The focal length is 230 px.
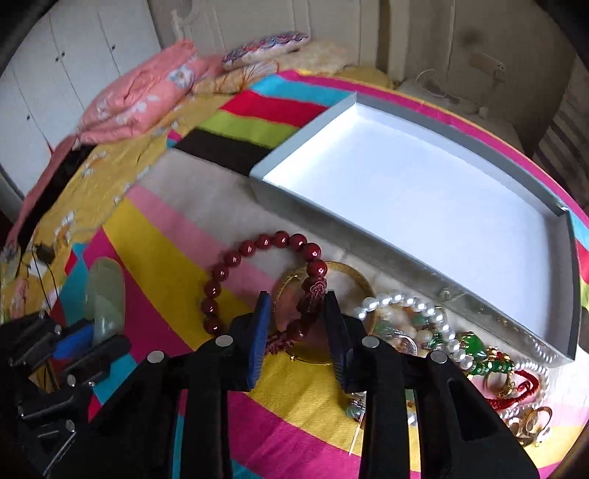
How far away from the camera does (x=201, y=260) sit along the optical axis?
0.499 ft

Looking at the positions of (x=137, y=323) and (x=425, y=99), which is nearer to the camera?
(x=137, y=323)

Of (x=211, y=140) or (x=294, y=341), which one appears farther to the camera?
(x=211, y=140)

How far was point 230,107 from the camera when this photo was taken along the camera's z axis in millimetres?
269

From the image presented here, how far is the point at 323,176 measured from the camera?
177mm

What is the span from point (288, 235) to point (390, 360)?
103mm

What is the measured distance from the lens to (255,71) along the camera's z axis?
62.0 cm

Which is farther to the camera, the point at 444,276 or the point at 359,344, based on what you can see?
the point at 444,276

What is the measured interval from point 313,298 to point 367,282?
0.118ft

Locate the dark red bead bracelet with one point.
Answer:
[257, 273]

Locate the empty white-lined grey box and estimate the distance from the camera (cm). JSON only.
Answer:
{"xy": [405, 184], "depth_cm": 16.6}

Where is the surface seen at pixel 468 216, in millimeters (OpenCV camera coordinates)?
(140, -22, 145)

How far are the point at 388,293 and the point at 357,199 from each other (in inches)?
2.96

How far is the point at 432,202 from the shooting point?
0.508ft

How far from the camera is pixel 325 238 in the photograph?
14.7cm

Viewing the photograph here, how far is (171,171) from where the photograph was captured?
21.3cm

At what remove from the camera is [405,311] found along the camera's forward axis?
0.380 feet

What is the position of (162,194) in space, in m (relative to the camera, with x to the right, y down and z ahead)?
(-0.134, -0.049, 0.195)

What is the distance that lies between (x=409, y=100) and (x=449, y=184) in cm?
18.6
